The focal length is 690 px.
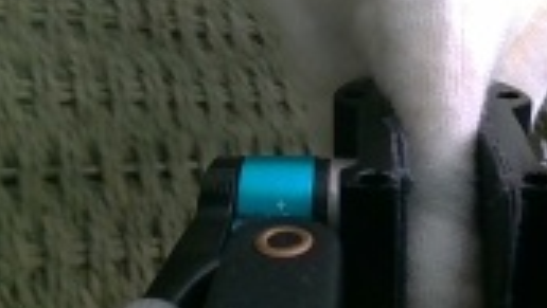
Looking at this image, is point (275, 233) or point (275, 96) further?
point (275, 96)

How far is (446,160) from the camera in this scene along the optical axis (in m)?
0.091

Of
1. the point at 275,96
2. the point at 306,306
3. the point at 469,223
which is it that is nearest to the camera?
the point at 306,306

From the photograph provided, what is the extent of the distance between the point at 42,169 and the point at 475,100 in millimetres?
134

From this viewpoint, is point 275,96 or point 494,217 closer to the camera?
point 494,217

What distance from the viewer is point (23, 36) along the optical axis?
20.1 cm

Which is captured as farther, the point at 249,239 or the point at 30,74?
the point at 30,74

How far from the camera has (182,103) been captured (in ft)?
0.716

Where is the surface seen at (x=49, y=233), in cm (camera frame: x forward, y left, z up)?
(18.8, 5.7, -2.0)

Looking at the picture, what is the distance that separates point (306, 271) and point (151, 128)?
0.150m

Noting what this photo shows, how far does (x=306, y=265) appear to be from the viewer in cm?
6.8

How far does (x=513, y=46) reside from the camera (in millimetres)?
101

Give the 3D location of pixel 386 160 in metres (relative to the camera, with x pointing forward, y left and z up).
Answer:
(0.081, -0.013, -0.001)

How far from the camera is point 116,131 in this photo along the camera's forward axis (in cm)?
20.5

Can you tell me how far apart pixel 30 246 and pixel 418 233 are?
0.124 metres

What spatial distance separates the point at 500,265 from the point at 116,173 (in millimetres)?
142

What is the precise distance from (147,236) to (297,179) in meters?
0.126

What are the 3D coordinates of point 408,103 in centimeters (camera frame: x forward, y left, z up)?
(9.2, -1.8, 0.7)

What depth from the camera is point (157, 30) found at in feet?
0.730

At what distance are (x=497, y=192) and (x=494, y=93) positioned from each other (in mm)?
22

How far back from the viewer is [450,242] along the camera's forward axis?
89 mm

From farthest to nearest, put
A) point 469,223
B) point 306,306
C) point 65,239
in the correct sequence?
point 65,239 > point 469,223 > point 306,306

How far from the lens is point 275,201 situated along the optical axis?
8.1 centimetres
